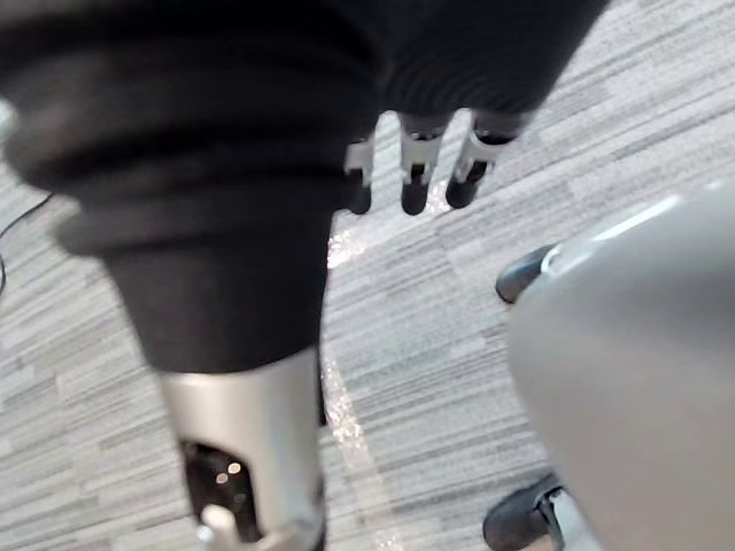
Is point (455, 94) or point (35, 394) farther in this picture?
point (35, 394)

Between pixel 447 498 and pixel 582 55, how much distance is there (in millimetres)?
769

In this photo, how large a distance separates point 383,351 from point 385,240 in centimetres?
20.2

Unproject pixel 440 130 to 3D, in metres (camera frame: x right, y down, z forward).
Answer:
(0.030, -0.059, 0.127)

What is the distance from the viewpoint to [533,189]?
56.8 cm

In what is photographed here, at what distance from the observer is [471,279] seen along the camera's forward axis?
0.58 m

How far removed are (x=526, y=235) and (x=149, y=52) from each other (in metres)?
0.61

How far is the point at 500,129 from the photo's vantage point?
100 mm

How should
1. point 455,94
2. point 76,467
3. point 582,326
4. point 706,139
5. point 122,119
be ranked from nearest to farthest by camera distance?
point 122,119
point 455,94
point 582,326
point 706,139
point 76,467

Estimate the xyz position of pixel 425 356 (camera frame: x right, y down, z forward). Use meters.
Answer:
(0.113, 0.112, 0.584)

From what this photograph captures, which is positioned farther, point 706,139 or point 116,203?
point 706,139

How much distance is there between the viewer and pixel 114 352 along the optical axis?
794 mm

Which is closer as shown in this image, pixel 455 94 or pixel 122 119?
pixel 122 119

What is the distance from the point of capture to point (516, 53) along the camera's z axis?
0.204 feet

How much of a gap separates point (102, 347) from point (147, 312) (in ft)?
3.12

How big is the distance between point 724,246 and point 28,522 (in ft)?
4.31

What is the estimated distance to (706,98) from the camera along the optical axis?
51.4 cm

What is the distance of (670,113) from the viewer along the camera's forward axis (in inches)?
20.75

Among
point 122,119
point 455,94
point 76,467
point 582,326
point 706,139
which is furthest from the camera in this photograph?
point 76,467

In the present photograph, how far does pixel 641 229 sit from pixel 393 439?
1.681 ft

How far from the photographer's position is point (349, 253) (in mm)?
649

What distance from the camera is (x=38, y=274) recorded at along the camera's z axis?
91.1cm

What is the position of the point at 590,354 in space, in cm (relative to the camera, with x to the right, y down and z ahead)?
(11.3, 3.1, 16.8)
